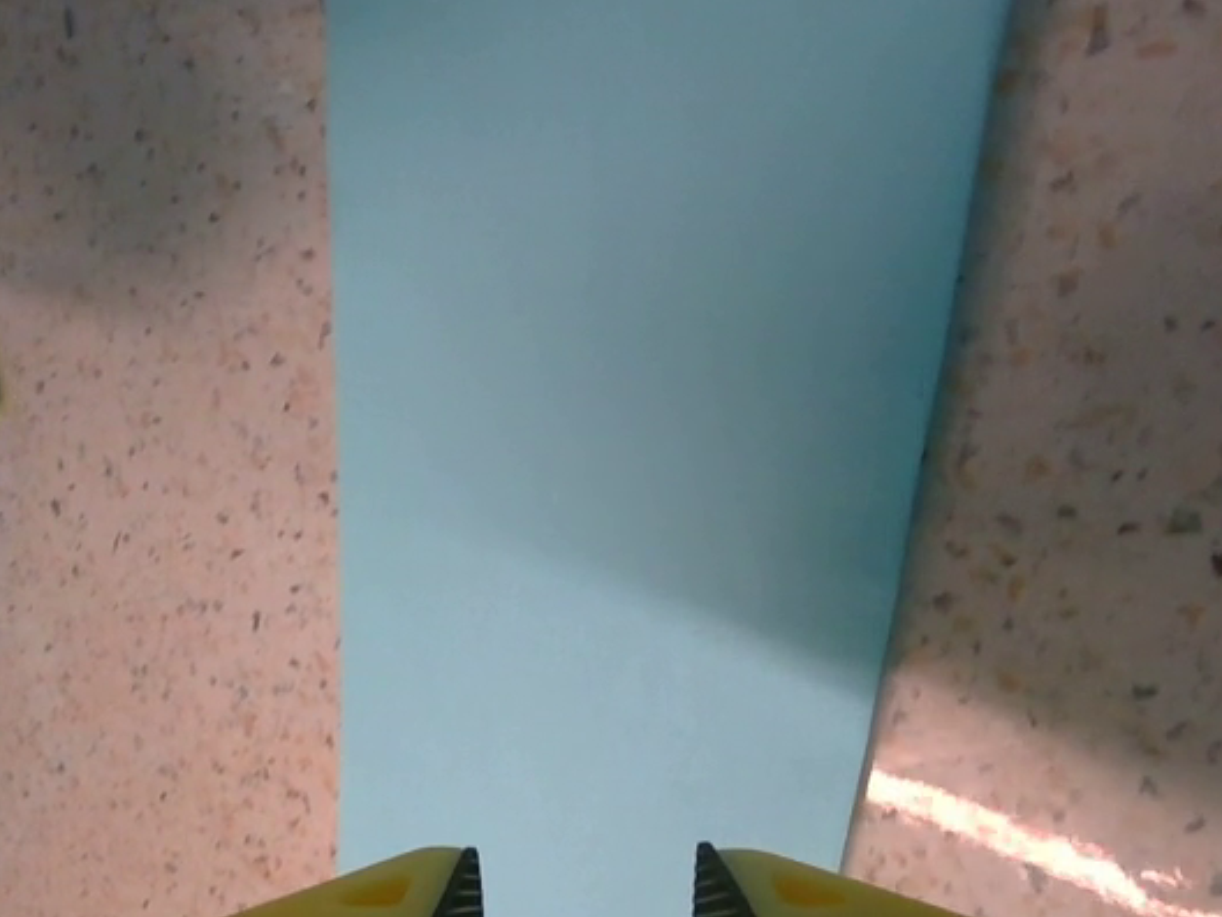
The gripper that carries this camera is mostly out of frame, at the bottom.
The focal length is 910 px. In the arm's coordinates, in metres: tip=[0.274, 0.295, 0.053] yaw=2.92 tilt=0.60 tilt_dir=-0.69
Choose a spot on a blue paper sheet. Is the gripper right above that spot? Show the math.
Blue paper sheet: at (646, 244)
Going straight down, the gripper lands at: (750, 740)
Error right in the image ≈ -0.016 m
Error up in the image ≈ 0.069 m
Image right, in the arm's axes = (cos(yaw), sin(yaw)) = (cos(2.92), sin(2.92)) = (-0.976, 0.220)
Image up, in the arm's axes = (-sin(yaw), cos(yaw)) = (-0.220, -0.976)
Move = error right × image right + error up × image up = -0.016 × (-0.976, 0.220) + 0.069 × (-0.220, -0.976) = (0.000, -0.071) m
New position = tip + move = (0.274, 0.295) + (0.000, -0.071) = (0.274, 0.224) m
Distance to move = √(0.000² + (-0.071)²) = 0.071 m
Lined up (within 0.02 m)? 0.071 ≥ 0.02, so no
